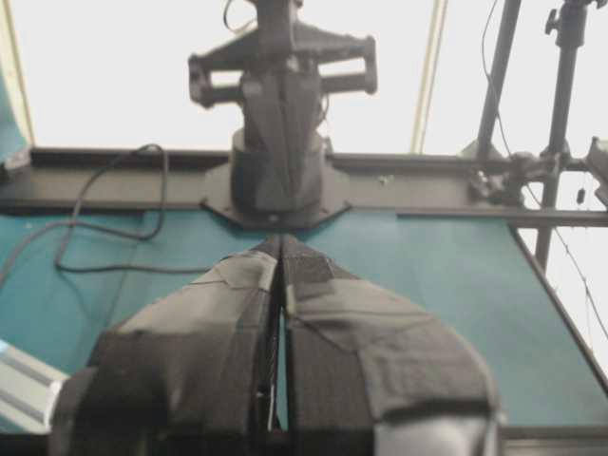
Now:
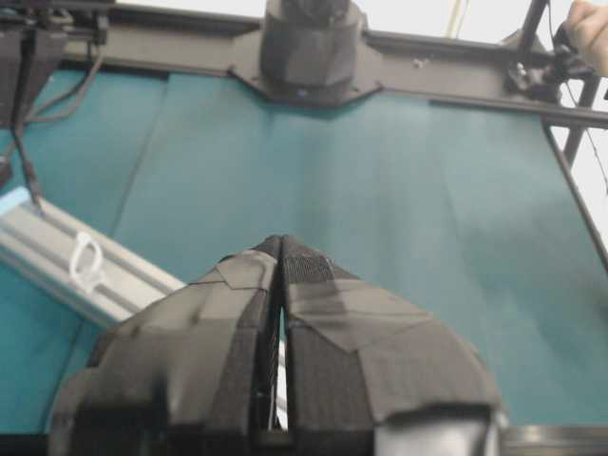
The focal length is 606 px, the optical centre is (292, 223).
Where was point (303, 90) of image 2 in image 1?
[274, 216]
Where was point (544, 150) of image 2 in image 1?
[514, 252]
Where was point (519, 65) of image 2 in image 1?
[479, 173]
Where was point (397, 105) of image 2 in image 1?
[367, 222]
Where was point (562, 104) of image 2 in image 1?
[526, 206]
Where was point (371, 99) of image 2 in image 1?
[341, 218]
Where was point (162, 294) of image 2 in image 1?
hidden
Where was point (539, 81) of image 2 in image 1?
[500, 187]
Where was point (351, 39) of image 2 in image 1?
[317, 162]
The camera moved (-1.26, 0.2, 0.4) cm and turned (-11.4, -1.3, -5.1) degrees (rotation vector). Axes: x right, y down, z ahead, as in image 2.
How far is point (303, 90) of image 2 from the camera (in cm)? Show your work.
Same point in image 1: (274, 216)
Lens distortion: small
With the camera's turn undone = (274, 216) rotated by (11.4, 1.3, 5.1) degrees = (294, 93)
Parallax in x = 294 - 303 = -9 px, too small to triangulate
Depth ≈ 77.4 cm
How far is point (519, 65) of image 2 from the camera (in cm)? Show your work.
Same point in image 1: (479, 173)
Lens distortion: small
With the camera's turn undone = (479, 173) rotated by (11.4, 1.3, 5.1) degrees = (510, 66)
Parallax in x = 510 - 519 = -9 px, too small to triangulate
Depth ≈ 91.3 cm
